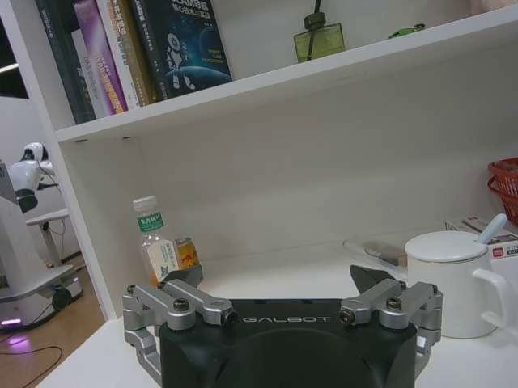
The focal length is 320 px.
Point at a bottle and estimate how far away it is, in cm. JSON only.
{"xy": [322, 40], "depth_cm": 58.2}
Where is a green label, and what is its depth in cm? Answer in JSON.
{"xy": [150, 222], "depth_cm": 53.9}
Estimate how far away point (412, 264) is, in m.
0.36
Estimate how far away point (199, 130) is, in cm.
69.7
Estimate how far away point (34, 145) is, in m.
2.71
